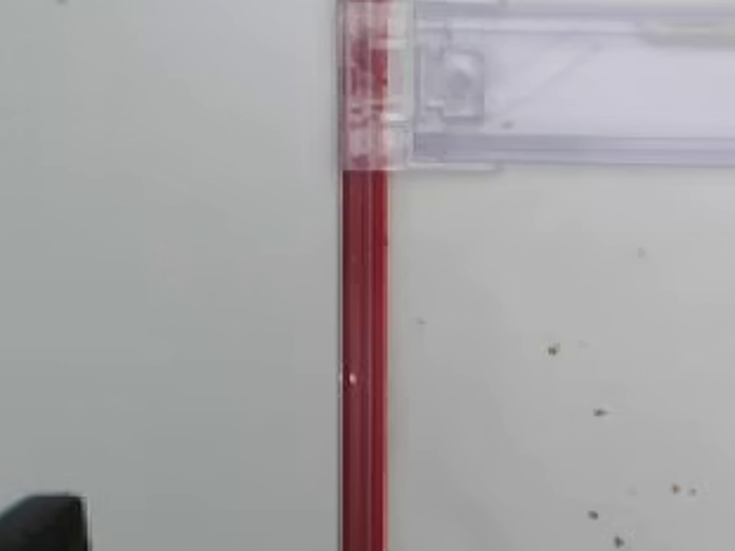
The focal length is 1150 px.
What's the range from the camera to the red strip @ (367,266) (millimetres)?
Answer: 267
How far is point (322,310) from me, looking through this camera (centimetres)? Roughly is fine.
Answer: 27
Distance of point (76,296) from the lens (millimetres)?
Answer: 271
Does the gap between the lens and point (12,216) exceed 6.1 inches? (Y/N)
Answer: Y
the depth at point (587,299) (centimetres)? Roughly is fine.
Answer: 27
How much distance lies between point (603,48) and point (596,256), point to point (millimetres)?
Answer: 47
